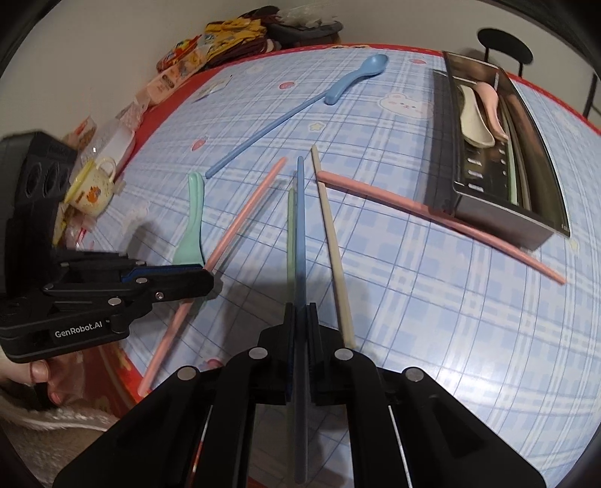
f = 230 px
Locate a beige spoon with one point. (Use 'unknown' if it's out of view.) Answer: (473, 116)
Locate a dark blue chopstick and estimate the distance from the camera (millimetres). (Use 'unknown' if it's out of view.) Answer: (300, 225), 164 millimetres
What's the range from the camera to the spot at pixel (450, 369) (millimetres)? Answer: Looks like 101 millimetres.
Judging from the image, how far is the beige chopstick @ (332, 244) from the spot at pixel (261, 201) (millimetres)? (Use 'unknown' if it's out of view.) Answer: About 78 millimetres apart.
